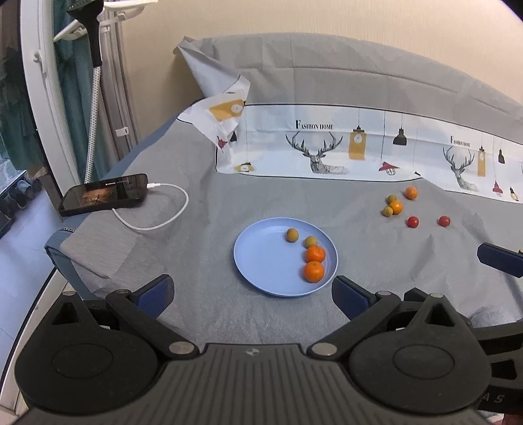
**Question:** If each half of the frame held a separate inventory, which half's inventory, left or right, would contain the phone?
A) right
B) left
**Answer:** B

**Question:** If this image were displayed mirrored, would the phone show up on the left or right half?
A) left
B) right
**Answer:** B

